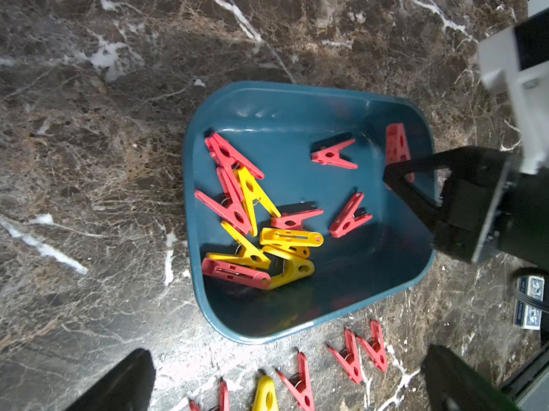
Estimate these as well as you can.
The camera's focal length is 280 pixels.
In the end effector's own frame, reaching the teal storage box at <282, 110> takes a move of 0.3 cm left, 4.6 cm up and 17.7 cm forward.
